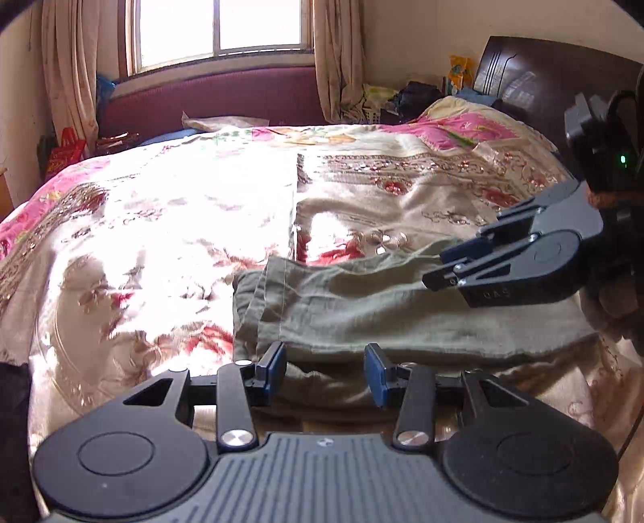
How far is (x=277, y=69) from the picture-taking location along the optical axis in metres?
1.703

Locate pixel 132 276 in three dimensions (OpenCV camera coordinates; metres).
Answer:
(-0.251, -0.003, 0.335)

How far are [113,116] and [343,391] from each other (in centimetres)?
239.5

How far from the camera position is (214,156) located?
792 mm

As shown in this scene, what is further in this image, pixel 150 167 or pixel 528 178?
pixel 150 167

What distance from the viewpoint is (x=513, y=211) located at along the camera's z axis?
7.60 inches

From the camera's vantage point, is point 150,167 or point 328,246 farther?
point 150,167

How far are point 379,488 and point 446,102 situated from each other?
5.013 feet

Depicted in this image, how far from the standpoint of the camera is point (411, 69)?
5.708ft

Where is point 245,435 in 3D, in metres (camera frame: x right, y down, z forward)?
(-0.019, 0.037, 0.062)

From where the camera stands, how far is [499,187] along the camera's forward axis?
0.647 meters

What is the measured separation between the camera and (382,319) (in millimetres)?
270

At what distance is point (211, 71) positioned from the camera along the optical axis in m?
1.654

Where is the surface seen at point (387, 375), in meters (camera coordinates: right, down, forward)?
(0.023, 0.035, 0.103)

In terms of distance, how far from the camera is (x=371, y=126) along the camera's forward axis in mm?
1144

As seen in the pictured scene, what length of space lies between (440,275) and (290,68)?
212.5 centimetres

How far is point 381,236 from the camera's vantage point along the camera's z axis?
0.436 m

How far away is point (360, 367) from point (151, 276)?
0.937 feet

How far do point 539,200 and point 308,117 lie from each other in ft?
6.771

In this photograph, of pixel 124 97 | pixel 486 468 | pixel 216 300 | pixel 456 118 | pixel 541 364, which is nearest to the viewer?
pixel 486 468

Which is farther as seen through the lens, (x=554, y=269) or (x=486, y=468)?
(x=554, y=269)

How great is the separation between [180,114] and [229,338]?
2061mm

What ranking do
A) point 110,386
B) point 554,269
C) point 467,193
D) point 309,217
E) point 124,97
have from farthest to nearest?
1. point 124,97
2. point 467,193
3. point 309,217
4. point 110,386
5. point 554,269
